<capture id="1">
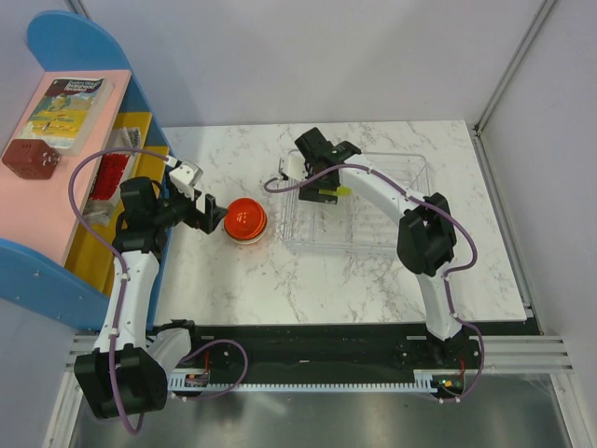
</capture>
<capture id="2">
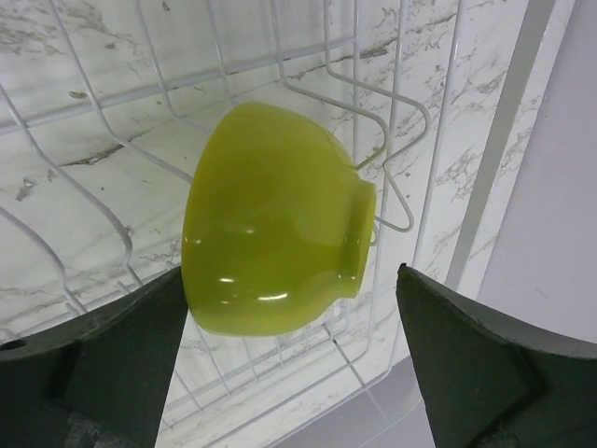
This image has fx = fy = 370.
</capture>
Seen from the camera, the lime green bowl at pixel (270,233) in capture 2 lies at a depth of 0.126 m.
